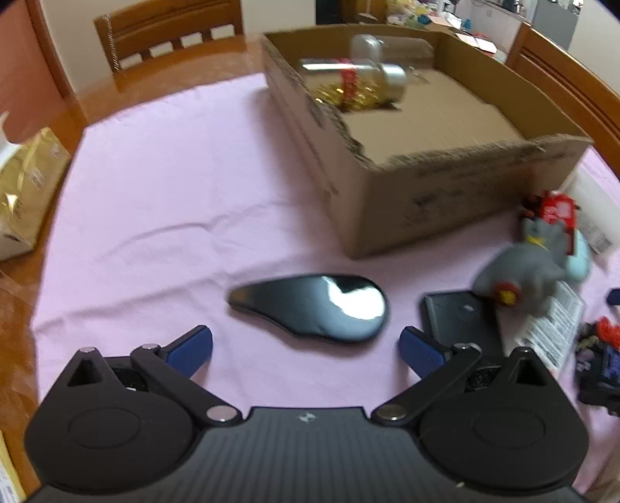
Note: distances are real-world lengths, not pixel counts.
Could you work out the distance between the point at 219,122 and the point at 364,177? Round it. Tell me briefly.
I get 8 inches.
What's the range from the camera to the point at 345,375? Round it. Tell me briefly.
It's about 6 inches away.
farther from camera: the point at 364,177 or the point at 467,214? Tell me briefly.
the point at 467,214
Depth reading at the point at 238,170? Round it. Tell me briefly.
Maybe 8 inches.
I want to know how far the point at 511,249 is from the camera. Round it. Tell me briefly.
I'd estimate 5 inches.
